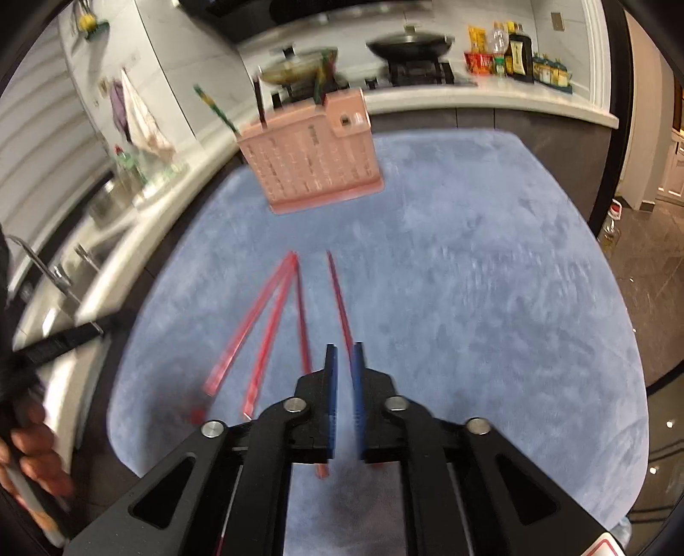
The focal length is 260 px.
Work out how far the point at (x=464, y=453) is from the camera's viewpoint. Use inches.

2.4 inches

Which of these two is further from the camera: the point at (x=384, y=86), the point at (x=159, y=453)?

the point at (x=384, y=86)

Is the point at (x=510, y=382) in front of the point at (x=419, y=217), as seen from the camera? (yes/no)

yes

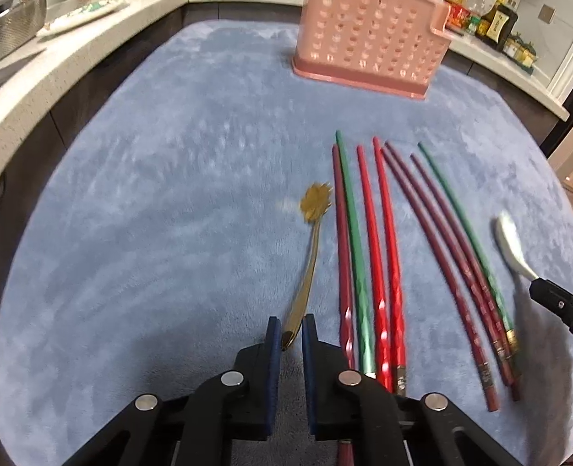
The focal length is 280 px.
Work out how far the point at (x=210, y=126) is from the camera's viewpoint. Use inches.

9.2 inches

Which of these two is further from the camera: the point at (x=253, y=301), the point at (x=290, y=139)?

the point at (x=290, y=139)

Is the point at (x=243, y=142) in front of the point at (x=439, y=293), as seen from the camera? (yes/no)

no

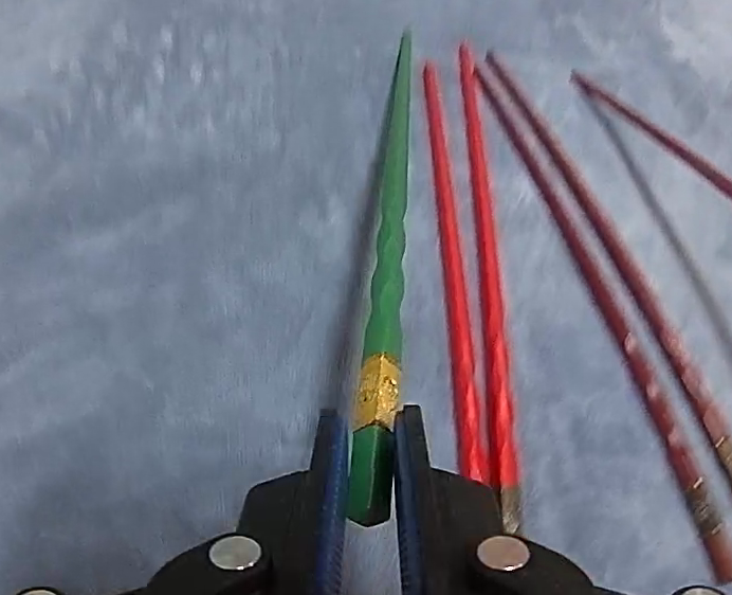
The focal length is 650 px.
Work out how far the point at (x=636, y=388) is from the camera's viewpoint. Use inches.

8.6 inches

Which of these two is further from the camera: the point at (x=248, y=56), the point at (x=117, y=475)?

the point at (x=248, y=56)

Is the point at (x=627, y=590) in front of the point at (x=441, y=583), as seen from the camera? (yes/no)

no

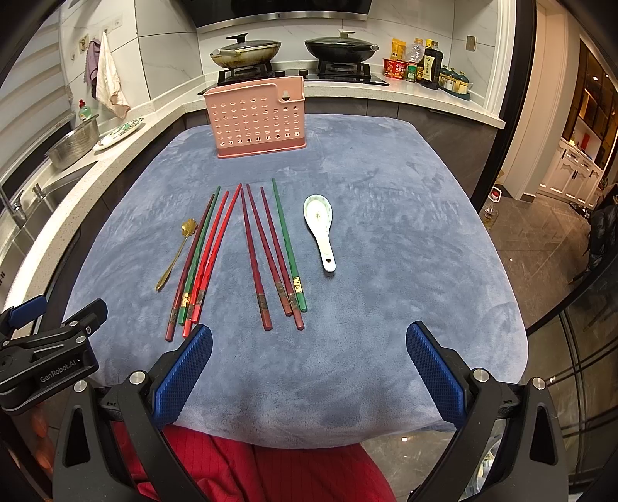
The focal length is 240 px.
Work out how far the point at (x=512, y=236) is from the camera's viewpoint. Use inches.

53.1 inches

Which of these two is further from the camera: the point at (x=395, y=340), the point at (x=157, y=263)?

the point at (x=157, y=263)

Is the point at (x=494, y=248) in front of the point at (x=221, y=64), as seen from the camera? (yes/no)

yes

